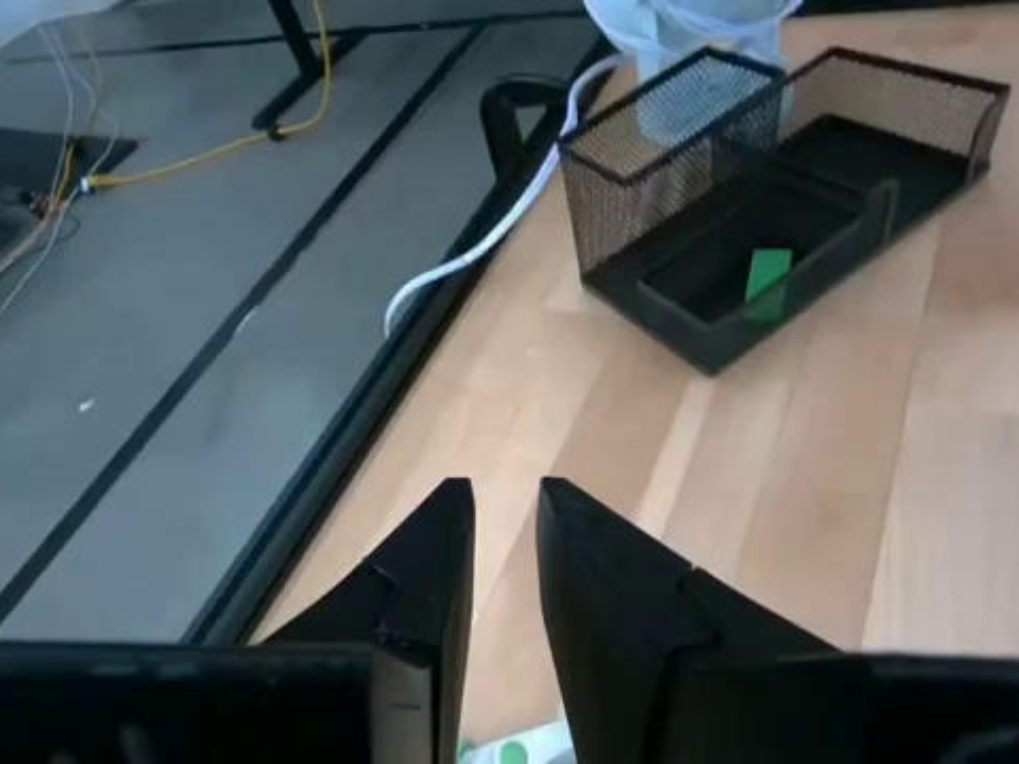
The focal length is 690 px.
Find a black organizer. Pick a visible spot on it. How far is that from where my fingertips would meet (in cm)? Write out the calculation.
Where the fingertips would meet: at (507, 509), depth: about 11.0 cm
Black organizer: at (746, 160), depth: about 37.4 cm
Ahead = object depth - fingertip depth = 37.4 - 11.0 = 26.4 cm
Right of the fingertips: about 15.5 cm
Down from the fingertips: about -14.4 cm
Total distance = sqrt(ahead^2 + right^2 + down^2) = sqrt(26.4^2 + 15.5^2 + (-14.4)^2) = 33.8 cm
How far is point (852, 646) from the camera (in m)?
0.253
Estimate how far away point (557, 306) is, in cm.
40.9
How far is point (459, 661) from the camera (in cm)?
7.7
